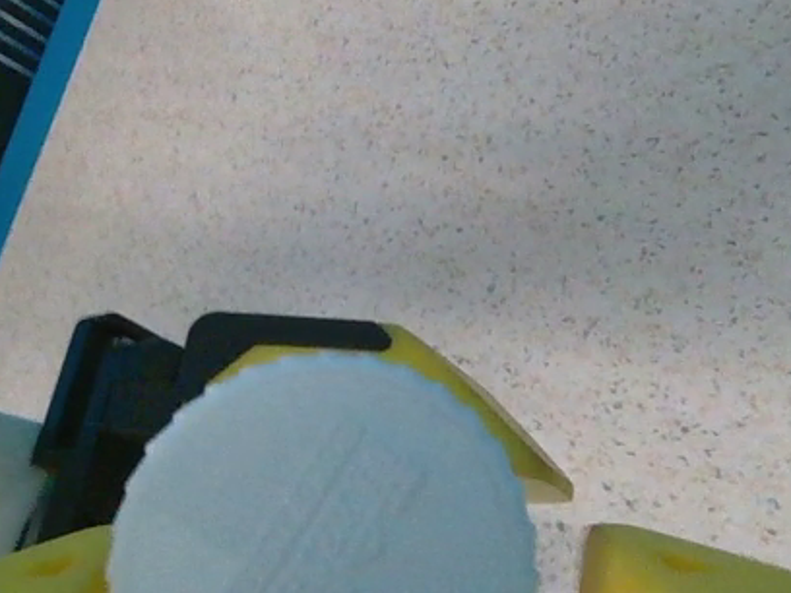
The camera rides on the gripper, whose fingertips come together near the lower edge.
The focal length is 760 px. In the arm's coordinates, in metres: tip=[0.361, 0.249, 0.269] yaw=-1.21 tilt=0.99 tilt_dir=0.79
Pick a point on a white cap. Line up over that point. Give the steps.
White cap: at (322, 570)
Going straight down, the gripper lands at: (361, 564)
Offset right in the picture ≈ 0.012 m (measured in the arm's xy plane; from this camera angle, the point appears left of the landing spot)
Offset up in the picture ≈ -0.001 m
Picture right, in the arm's axes = (cos(yaw), sin(yaw)) = (cos(-1.21), sin(-1.21)) = (0.353, -0.936)
Picture up, in the arm's axes = (-sin(yaw), cos(yaw)) = (0.936, 0.353)
Move = offset right × picture right + offset up × picture up = 0.012 × (0.353, -0.936) + (-0.001) × (0.936, 0.353) = (0.003, -0.012) m
New position = tip + move = (0.361, 0.249) + (0.003, -0.012) = (0.364, 0.237) m
Distance to move = √(0.003² + (-0.012)²) = 0.012 m
Lined up already (within 0.02 m)? 0.012 < 0.02, so yes
